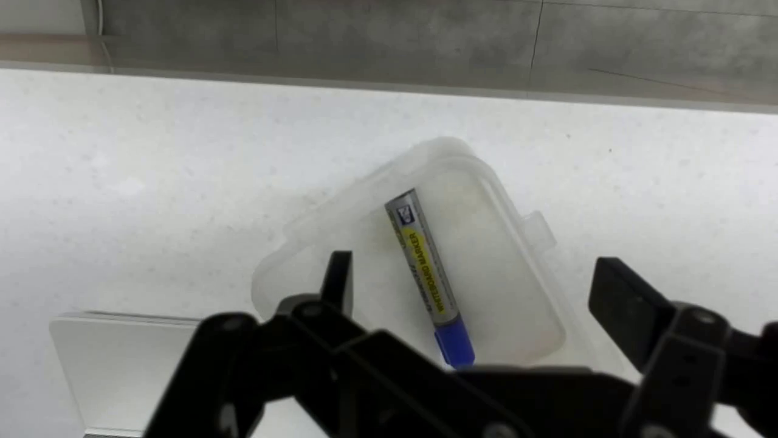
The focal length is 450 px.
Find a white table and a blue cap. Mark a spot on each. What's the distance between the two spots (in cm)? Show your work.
White table: at (152, 183), depth ≈ 26.5 cm
Blue cap: at (456, 342), depth ≈ 27.1 cm
Difference across the image ≈ 20.5 cm
Depth difference = 27.1 - 26.5 = 0.6 cm
Straight-line distance = √(difference across the image² + depth difference²) = √(20.5² + 0.6²) = 20.5 cm
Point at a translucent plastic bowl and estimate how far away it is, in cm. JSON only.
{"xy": [504, 286], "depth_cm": 27.6}
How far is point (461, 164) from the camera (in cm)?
24.9
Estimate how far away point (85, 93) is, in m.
0.25
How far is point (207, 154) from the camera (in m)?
0.26
